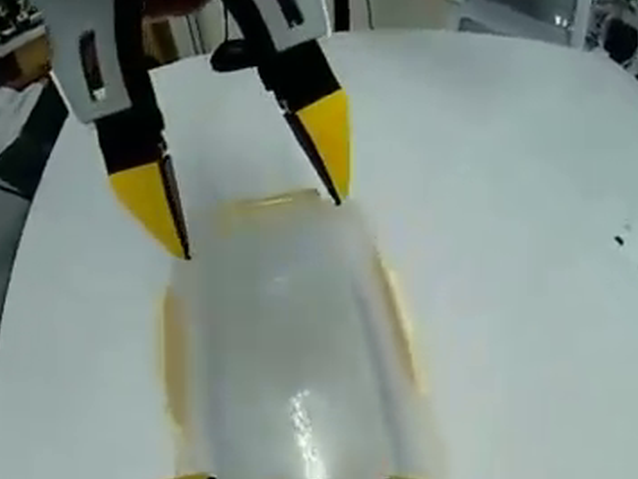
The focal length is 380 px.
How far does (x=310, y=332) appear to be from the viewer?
0.801ft

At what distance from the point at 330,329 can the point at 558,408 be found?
0.172 m

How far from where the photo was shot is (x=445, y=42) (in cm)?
56.7

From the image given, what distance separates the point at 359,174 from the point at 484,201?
0.384 feet

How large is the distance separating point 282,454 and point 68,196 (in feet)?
1.134

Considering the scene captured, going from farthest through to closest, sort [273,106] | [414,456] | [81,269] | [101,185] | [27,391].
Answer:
1. [273,106]
2. [101,185]
3. [81,269]
4. [27,391]
5. [414,456]

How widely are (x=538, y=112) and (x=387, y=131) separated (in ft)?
0.785

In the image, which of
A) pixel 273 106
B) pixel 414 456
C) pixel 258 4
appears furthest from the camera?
pixel 273 106

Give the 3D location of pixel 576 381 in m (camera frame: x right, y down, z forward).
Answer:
(0.189, 0.093, 0.212)

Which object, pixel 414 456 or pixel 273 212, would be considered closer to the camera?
pixel 414 456

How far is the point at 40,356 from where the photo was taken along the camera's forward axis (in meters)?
0.231

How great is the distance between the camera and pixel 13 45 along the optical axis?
1.214m

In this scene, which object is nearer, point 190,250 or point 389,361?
point 389,361

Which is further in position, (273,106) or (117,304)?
(273,106)

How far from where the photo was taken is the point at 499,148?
0.371m

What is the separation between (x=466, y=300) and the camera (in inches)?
10.11

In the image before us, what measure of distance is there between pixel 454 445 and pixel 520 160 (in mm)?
299

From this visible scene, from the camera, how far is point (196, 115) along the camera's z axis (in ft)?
1.377

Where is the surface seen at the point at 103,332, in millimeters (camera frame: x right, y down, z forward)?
(-163, 66, 245)

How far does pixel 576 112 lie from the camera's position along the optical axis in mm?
446

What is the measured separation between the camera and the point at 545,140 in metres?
0.387

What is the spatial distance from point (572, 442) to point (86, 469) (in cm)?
33.0

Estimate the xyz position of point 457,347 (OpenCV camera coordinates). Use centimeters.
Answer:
(9.5, 7.0, 23.4)
